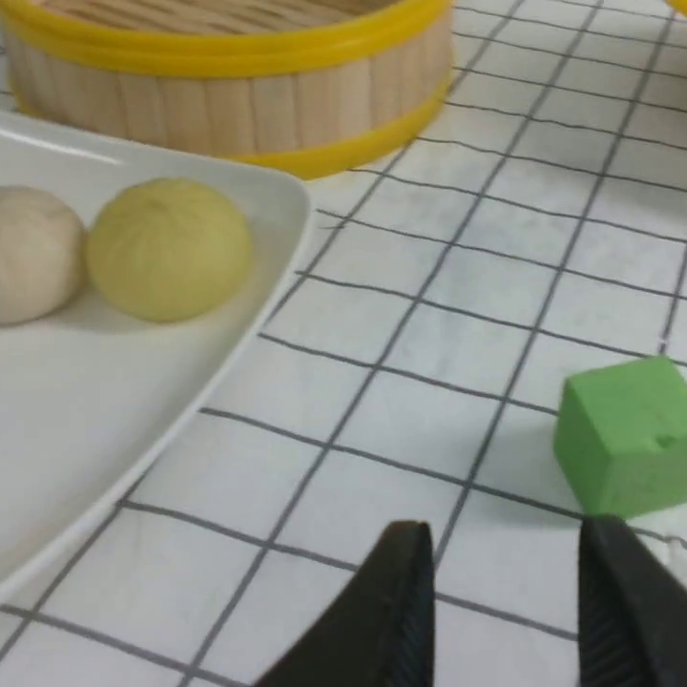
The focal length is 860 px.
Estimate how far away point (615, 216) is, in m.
0.387
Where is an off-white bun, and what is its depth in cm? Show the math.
Location: (4, 246)
Edges: (4, 187), (4, 323)
Size in pixels = 323 - 187 = 136 px
Real size: about 4.7 cm
Depth = focal length * real size / size in pixels = 860 * 4.7 / 136 = 29.7 cm
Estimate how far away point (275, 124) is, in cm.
37.6
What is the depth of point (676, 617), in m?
0.088
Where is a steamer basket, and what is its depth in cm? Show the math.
Location: (287, 84)
Edges: (11, 89), (446, 89)
Size in pixels = 446 - 11 = 435 px
Real size: about 20.3 cm
Depth = focal length * real size / size in pixels = 860 * 20.3 / 435 = 40.1 cm
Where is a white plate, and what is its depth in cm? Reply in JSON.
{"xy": [8, 423], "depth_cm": 27.7}
